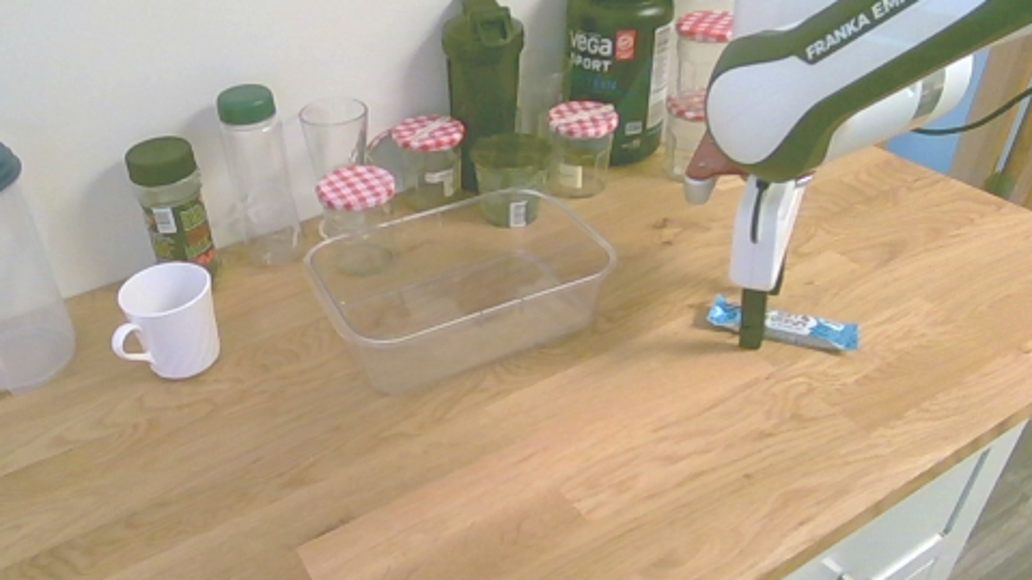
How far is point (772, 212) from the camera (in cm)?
65.0
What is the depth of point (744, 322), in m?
0.76
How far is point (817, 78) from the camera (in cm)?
49.6
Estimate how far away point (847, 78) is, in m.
0.48
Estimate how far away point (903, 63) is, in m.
0.45
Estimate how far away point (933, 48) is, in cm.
43.4
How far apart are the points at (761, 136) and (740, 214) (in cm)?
13.1
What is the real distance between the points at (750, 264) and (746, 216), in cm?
4.0
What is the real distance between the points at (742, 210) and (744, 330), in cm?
15.4
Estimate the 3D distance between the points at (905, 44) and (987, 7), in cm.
4.4
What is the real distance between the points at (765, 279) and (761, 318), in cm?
8.8
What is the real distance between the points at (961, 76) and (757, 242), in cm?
17.3
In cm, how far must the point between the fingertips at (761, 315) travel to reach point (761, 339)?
5.0
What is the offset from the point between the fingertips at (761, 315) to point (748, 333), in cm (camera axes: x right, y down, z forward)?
-2.8, 1.5, -4.0
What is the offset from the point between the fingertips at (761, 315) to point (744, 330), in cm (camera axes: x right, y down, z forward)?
-3.2, 1.3, -4.0
